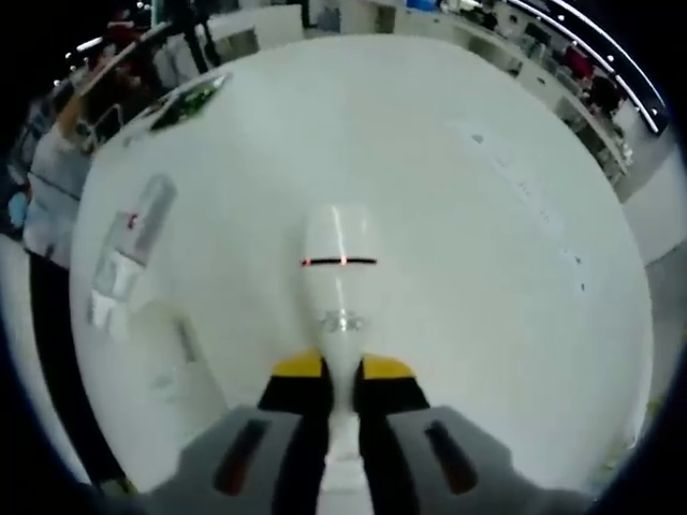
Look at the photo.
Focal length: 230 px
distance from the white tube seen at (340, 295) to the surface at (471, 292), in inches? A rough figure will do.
4 in

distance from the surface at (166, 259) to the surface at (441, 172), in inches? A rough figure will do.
10 in

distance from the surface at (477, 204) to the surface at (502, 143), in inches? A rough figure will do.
6 in

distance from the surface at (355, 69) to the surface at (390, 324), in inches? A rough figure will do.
15 in

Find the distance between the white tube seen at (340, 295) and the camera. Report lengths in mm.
101 mm

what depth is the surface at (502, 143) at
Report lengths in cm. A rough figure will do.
22 cm

